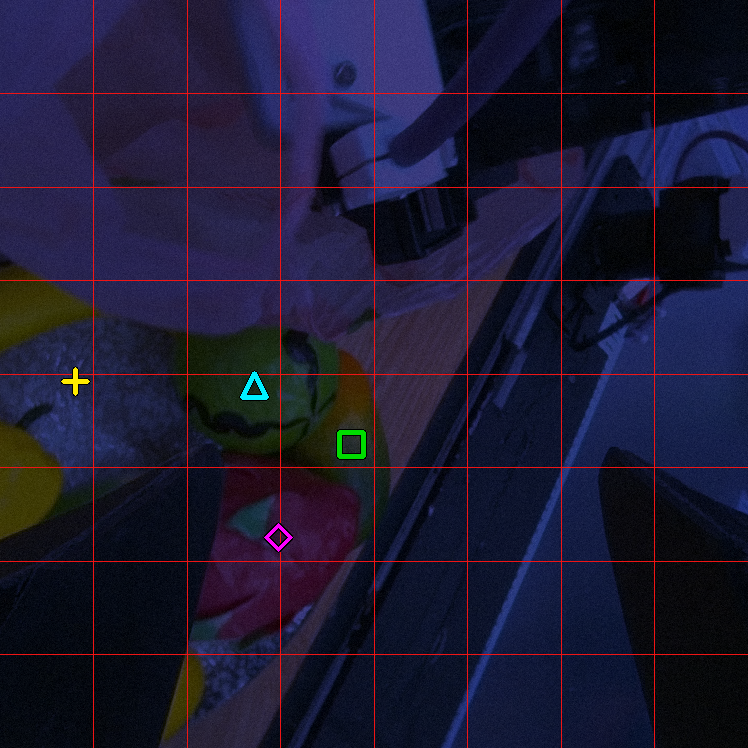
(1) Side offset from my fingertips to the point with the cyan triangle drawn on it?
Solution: 0.073 meters left.
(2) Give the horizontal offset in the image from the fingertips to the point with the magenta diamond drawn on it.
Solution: 0.062 meters left.
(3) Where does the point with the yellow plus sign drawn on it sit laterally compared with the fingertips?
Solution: 0.172 meters left.
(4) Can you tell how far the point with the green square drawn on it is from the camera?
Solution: Roughly 0.382 meters.
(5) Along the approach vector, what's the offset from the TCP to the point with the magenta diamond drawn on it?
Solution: Roughly 0.063 meters.
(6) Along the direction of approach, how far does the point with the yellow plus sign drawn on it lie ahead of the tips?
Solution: Roughly 0.135 meters.
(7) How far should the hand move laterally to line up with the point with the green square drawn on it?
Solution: 0.035 meters left.
